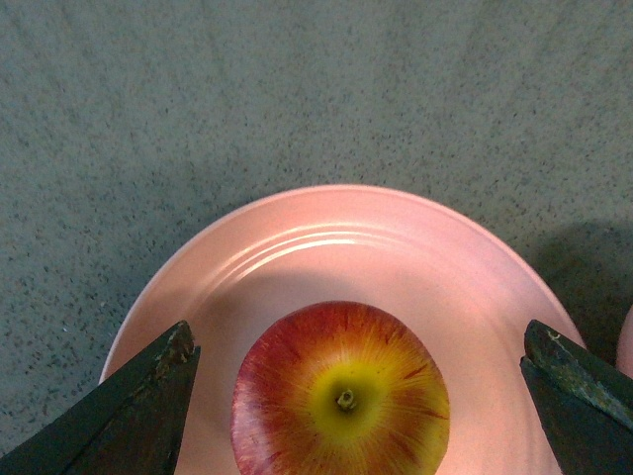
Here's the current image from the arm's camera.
depth from camera for the plate at (337,247)
Answer in meters. No need to be exact.
Answer: 0.21
depth from camera for point (447,244)
Answer in meters. No need to be exact.
Answer: 0.20
depth from camera for the apple at (341,395)
Answer in meters. No need to be exact.
Answer: 0.12
depth from camera for point (149,116)
Answer in meters. No need to be exact.
Answer: 0.26
depth from camera for point (191,72)
Answer in meters. No need to be exact.
Answer: 0.28
depth from camera for point (183,252)
Answer in meters. No need to be exact.
Answer: 0.18
Is point (32,318) further away from the camera than point (91,196)? (Y/N)
Answer: N
i need the depth for point (525,35)
Answer in meters. No need to be exact.
Answer: 0.31
